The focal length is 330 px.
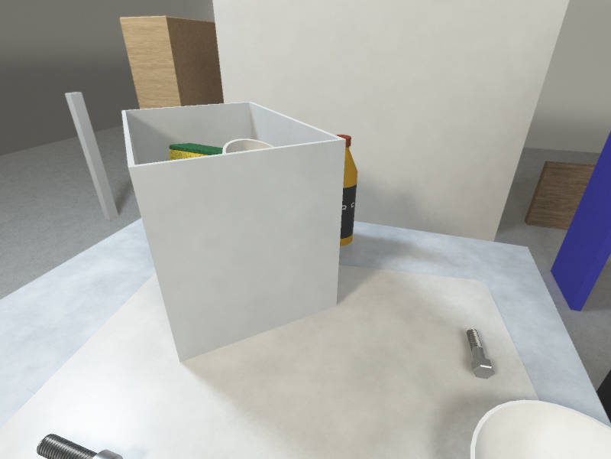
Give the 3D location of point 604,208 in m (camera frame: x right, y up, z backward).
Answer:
(1.300, 0.091, -1.445)

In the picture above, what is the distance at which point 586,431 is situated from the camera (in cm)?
27.1

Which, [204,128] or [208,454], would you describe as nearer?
[208,454]

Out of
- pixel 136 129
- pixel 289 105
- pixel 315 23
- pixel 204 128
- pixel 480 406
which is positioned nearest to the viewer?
pixel 480 406

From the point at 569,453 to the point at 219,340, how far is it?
0.33 meters

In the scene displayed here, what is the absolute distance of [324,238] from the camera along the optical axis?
1.252ft

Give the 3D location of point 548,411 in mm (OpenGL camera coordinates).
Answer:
(206, -154, -281)

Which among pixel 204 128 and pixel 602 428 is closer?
pixel 602 428

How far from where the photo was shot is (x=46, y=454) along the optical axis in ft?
0.88

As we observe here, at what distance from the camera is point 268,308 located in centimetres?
38.9

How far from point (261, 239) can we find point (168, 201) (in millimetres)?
99

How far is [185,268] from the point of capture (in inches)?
12.51

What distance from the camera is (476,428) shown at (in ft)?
0.86

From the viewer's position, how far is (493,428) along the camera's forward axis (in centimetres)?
27.4

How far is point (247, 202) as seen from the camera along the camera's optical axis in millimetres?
317

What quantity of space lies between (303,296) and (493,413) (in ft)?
0.71

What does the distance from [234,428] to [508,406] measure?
0.780ft
